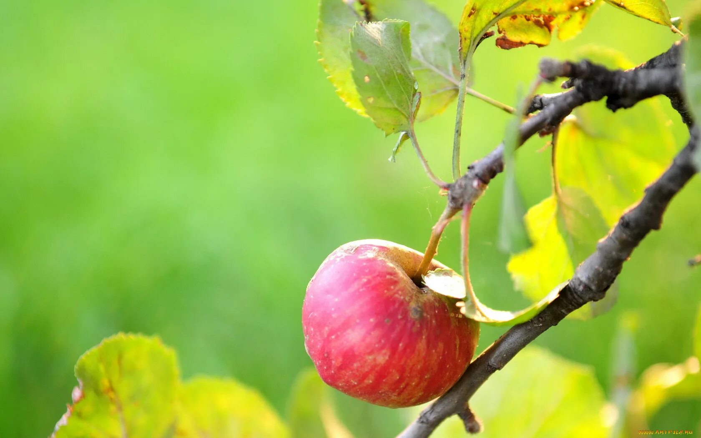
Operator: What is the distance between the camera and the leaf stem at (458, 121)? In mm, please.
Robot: about 362 mm
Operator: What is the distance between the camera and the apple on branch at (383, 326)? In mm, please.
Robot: about 357 mm
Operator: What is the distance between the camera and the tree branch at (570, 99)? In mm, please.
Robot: about 339 mm
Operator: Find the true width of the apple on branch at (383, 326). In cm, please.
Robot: about 6.7 cm
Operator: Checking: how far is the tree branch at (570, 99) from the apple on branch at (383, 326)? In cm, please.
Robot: about 10.8 cm
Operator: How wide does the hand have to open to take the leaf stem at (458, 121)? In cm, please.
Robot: about 0.2 cm
